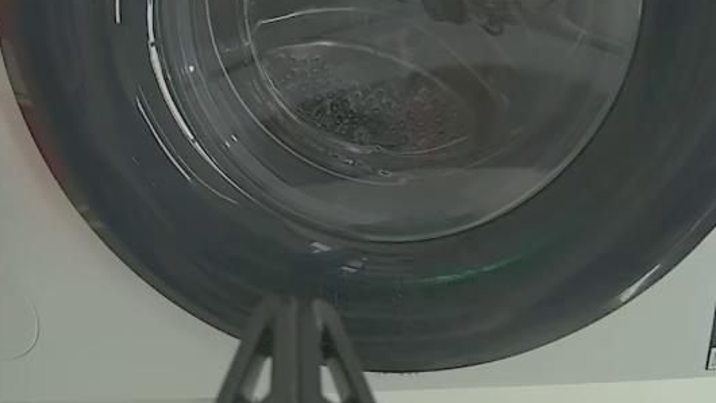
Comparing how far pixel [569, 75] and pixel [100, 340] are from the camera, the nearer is pixel [569, 75].
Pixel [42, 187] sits 48.5 cm from the camera.
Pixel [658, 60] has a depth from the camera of 40.9 cm.
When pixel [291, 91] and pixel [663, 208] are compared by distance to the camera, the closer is pixel [663, 208].
